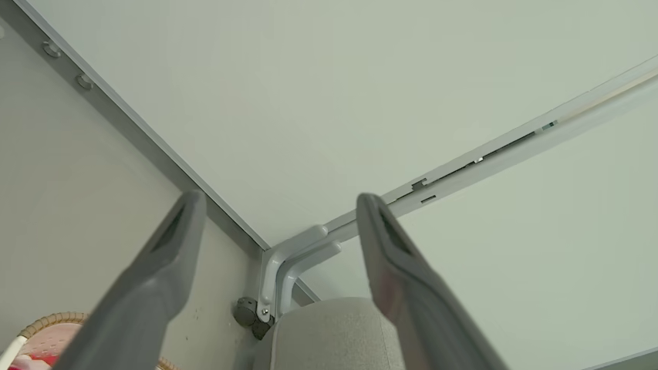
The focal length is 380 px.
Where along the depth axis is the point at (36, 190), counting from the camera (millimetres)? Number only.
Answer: 541
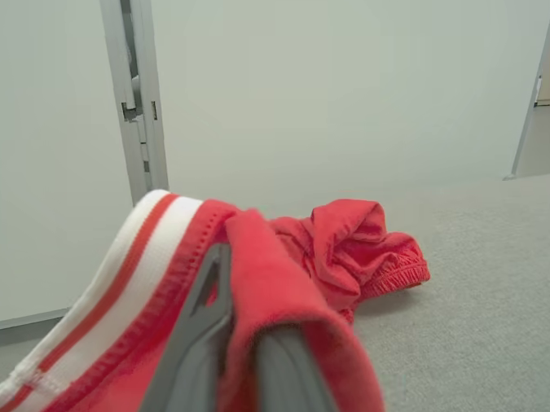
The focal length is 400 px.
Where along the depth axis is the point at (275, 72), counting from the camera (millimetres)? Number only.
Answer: 815
